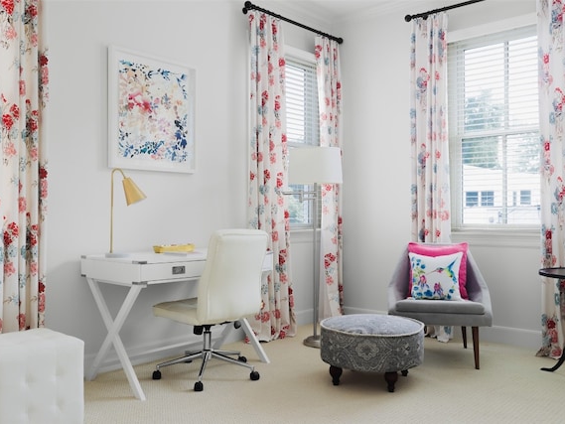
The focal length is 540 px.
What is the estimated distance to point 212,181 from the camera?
164 inches

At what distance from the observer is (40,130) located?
3.10 meters

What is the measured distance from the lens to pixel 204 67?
4113mm

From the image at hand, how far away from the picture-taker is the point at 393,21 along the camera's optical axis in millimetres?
4915

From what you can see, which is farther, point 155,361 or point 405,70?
point 405,70

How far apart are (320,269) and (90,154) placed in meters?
2.47

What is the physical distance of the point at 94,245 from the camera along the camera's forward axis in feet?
11.4

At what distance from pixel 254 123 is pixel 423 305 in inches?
76.4

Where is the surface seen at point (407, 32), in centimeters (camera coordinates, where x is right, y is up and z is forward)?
(112, 162, 482)

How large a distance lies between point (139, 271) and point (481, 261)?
281 cm

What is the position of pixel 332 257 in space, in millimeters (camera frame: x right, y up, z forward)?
(463, -426, 5000)

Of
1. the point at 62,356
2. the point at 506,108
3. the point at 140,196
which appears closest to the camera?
the point at 62,356

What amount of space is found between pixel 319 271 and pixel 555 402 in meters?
2.50

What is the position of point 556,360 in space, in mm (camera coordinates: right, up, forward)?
(1938, -1053, 3793)

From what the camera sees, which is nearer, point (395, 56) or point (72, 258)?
point (72, 258)

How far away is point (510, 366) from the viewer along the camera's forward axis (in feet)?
11.9

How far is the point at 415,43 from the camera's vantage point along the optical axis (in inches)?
182

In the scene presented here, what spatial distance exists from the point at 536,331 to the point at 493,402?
57.5 inches

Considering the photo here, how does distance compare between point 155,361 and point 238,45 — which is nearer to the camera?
point 155,361

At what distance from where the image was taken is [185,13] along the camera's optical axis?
398cm

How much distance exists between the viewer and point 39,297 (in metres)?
3.05

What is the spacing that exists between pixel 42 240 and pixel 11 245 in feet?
0.63

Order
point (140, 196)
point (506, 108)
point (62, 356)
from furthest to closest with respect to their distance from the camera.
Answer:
point (506, 108)
point (140, 196)
point (62, 356)
